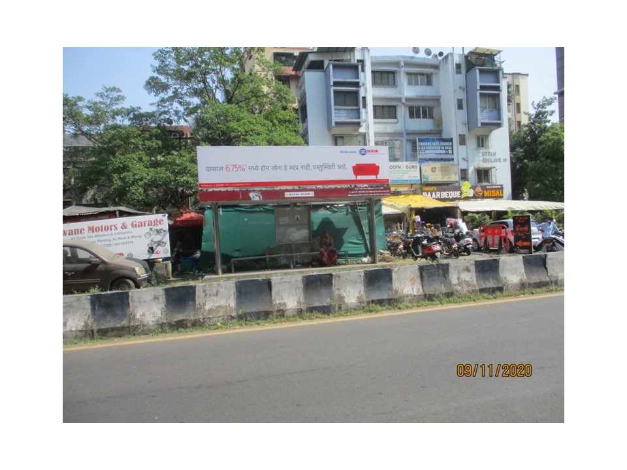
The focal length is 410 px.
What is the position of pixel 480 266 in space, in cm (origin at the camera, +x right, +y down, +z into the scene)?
(347, 66, 846)

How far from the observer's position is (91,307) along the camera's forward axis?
6.60 metres

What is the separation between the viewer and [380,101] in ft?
106

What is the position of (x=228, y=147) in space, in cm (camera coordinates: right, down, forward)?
(-253, -261, 1219)

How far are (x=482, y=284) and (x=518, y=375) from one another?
407 cm

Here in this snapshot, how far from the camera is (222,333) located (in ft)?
21.2

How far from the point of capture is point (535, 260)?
879cm

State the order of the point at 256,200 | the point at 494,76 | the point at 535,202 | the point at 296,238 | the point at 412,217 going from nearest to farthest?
the point at 256,200
the point at 296,238
the point at 412,217
the point at 535,202
the point at 494,76

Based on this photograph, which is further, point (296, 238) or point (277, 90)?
point (277, 90)

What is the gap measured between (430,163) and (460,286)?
79.6ft

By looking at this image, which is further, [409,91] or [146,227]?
[409,91]

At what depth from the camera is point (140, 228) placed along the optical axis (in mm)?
13320

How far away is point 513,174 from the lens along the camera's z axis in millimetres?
36000

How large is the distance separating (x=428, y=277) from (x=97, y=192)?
18.2 metres

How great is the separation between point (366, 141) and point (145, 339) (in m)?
27.8

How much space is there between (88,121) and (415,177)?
2087cm

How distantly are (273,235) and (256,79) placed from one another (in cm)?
1262

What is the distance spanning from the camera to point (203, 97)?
2286 centimetres

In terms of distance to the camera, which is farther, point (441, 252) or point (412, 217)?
point (412, 217)

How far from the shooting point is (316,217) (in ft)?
49.4

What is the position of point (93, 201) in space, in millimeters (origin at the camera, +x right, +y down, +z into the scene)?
(-11421, -1743, 21078)

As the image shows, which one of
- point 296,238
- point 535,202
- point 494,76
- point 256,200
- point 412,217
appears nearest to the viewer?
point 256,200

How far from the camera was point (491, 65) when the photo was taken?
33.7 meters
